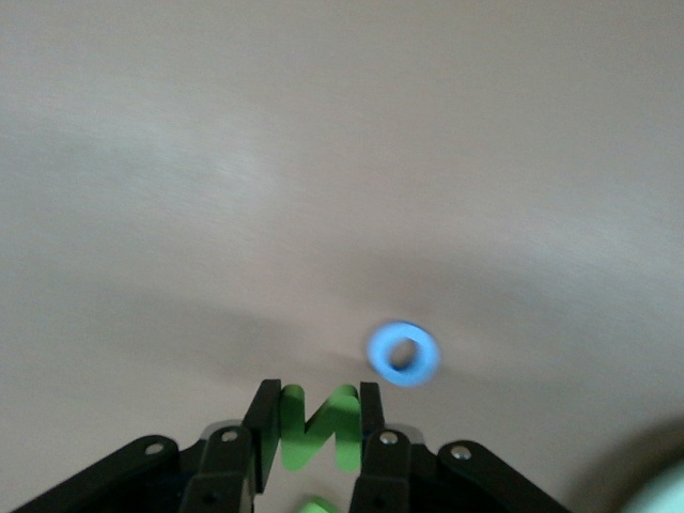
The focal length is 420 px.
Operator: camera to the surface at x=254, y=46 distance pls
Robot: 20.2 cm.
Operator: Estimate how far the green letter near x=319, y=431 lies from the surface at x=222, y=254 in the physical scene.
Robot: 10.6 cm.
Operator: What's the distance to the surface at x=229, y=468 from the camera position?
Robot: 10.4 cm.
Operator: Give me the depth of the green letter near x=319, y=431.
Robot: 14.7 cm.
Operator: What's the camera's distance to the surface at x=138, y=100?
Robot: 20.5 cm.
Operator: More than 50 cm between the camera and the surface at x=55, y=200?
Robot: No.
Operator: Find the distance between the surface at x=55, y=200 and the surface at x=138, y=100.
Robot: 6.7 cm.
